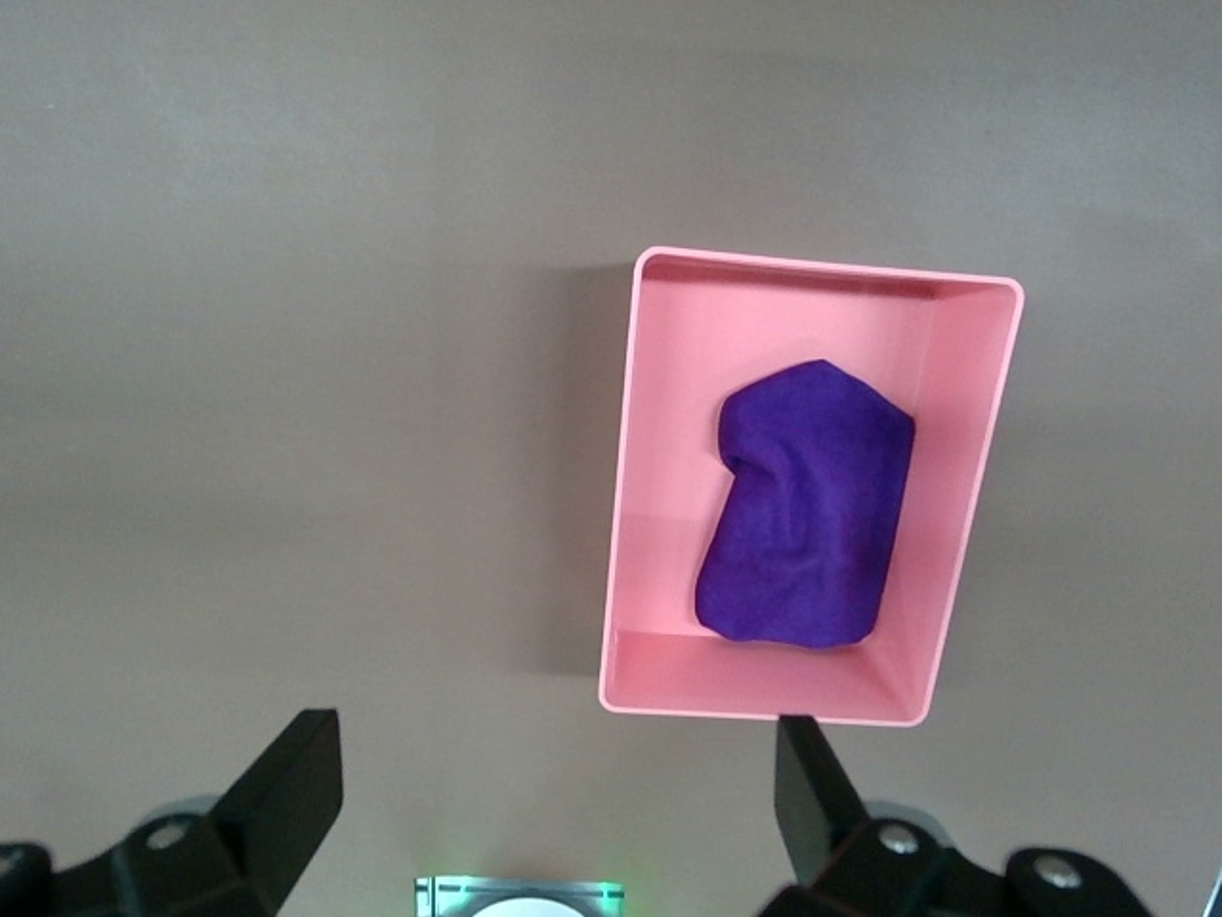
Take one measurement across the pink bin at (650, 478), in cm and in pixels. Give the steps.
Actual size ≈ 25.8 cm
Edges: (617, 477), (974, 510)
Size in pixels = √((974 - 617)² + (510 - 477)²) = 359 px
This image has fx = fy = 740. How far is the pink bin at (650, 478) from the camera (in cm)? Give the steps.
Distance from the camera = focal length × actual size / size in pixels = 740 × 25.8 / 359 = 53.2 cm
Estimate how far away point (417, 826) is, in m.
0.678
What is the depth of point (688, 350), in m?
0.558
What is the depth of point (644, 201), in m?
0.528
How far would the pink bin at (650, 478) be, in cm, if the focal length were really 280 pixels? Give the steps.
Distance from the camera = focal length × actual size / size in pixels = 280 × 25.8 / 359 = 20.1 cm
